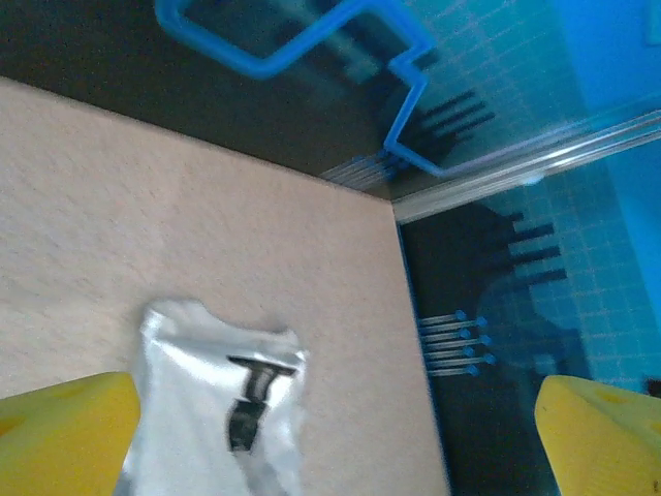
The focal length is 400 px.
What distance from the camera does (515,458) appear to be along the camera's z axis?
75.1cm

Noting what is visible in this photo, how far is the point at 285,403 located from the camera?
1.590 feet

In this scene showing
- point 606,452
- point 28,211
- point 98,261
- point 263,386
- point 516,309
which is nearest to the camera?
point 606,452

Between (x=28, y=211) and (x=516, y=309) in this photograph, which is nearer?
(x=28, y=211)

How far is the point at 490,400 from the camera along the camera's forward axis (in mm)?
788

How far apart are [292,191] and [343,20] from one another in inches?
12.28

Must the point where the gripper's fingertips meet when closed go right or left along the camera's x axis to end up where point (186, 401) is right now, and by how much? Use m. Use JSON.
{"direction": "left", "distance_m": 0.138}

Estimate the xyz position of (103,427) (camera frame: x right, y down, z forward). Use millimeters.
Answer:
(-46, 37, 81)

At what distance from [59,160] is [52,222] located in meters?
0.06

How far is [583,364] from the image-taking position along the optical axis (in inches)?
27.49

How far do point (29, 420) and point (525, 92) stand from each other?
61.0cm

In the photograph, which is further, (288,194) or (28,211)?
(288,194)

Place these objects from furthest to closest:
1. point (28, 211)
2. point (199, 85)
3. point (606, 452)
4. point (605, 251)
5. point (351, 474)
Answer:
point (605, 251) > point (351, 474) > point (199, 85) > point (28, 211) > point (606, 452)

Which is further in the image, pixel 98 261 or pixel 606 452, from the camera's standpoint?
pixel 98 261

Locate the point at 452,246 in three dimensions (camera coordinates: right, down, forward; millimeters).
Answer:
(262, -2, 859)

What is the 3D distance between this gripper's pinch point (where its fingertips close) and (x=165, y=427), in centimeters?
33.0

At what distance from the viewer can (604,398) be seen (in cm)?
7.7

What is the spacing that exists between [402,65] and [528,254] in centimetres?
49.3

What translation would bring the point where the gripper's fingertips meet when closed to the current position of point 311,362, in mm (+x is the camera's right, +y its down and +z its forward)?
(-29, 130, 484)

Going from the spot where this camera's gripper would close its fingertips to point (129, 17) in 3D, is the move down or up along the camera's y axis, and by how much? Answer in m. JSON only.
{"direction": "up", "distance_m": 0.219}

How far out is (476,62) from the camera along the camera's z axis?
0.46m

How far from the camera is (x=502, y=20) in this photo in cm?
39.6

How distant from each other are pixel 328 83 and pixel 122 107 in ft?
0.73

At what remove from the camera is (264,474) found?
0.44 metres

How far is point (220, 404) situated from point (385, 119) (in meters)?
0.41

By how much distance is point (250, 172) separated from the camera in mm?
577

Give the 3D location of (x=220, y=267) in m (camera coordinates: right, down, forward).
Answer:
(-0.135, 0.024, 0.494)
